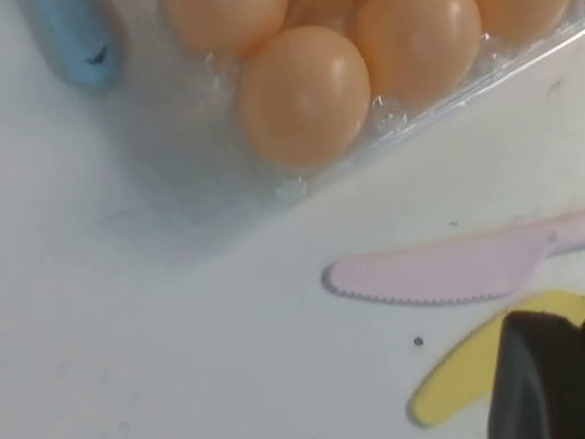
The depth of the corner egg located at <304, 95> is 28.2 cm.
distance from the spot at pixel <70, 238> to the corner egg located at <304, 95> is roughly 10.2 cm
The z-distance from the camera to the spot at pixel <12, 132> is 32.7 cm.
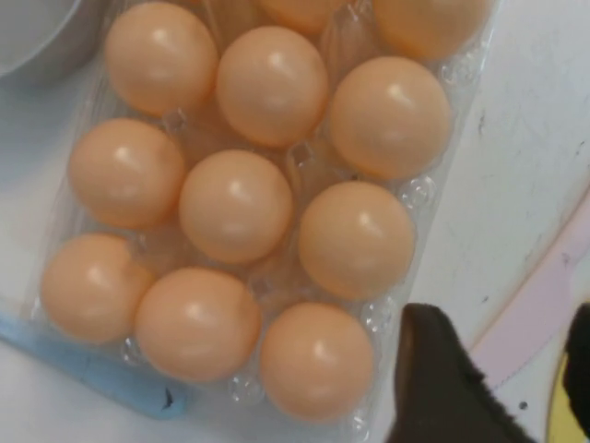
The depth of the egg box located at <420, 194> is 24.7 cm.
distance from the egg box located at <420, 194> to the corner egg located at <316, 363> is roughly 9.2 cm
The z-distance from the camera to the corner egg located at <316, 363> is 19.8 cm.
